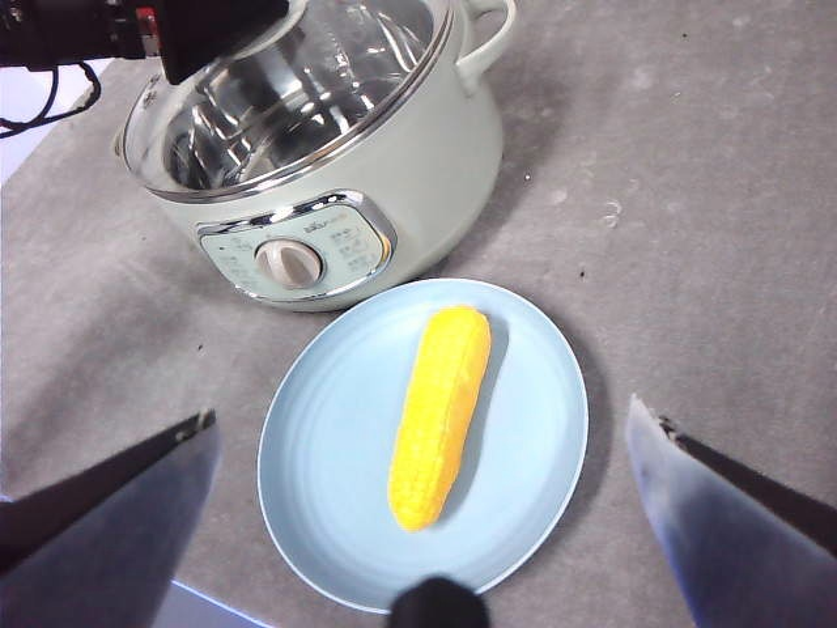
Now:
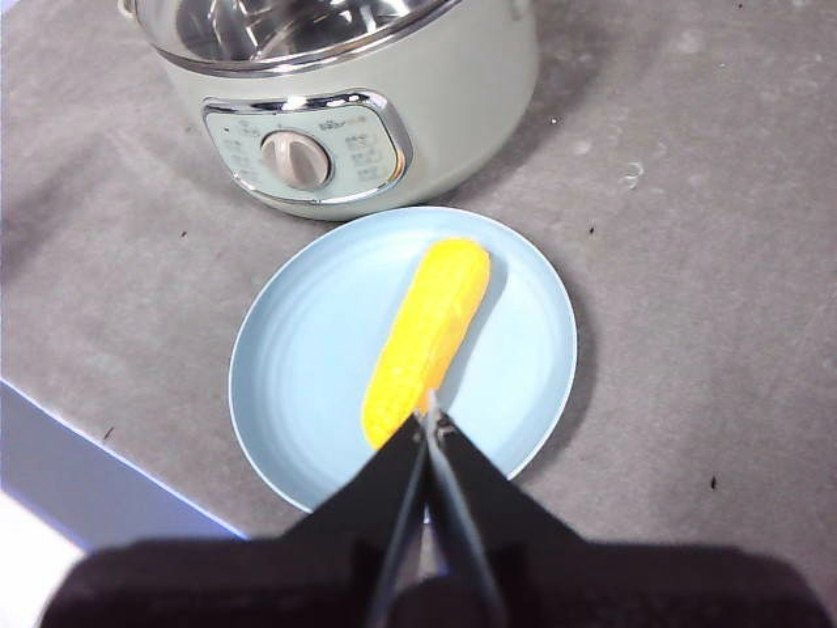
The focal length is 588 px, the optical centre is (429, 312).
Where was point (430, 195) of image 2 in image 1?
[422, 270]
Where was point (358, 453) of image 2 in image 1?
[393, 536]
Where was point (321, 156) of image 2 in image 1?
[311, 256]
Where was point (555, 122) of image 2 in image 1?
[528, 177]
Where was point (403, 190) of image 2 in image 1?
[394, 270]
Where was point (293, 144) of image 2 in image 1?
[284, 250]
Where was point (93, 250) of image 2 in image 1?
[119, 378]
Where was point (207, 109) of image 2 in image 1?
[200, 233]
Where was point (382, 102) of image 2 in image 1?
[359, 197]
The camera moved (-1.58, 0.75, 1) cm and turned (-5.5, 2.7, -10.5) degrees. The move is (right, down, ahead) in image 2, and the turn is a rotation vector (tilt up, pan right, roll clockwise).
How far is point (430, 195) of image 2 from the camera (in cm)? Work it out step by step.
In image 1: (422, 270)
Lens distortion: small
Corrected for the turn = (422, 270) rotated by (5.5, -2.7, 10.5) degrees = (407, 210)
Parallax in x = 407 - 430 = -23 px
Pixels from centre = 407 - 429 = -22 px
Depth = (focal length * move right - pixels from centre * move ahead) / parallax = (588 * (-1.58) - (-22) * 1) / (-23) = (-929.04 - (-22)) / (-23) = -907.04 / (-23) = 39.4 cm
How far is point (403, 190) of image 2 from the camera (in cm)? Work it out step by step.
In image 1: (394, 270)
Lens distortion: small
Corrected for the turn = (394, 270) rotated by (5.5, -2.7, 10.5) degrees = (379, 204)
Parallax in x = 379 - 403 = -24 px
Pixels from centre = 379 - 429 = -50 px
Depth = (focal length * move right - pixels from centre * move ahead) / parallax = (588 * (-1.58) - (-50) * 1) / (-24) = (-929.04 - (-50)) / (-24) = -879.04 / (-24) = 36.6 cm
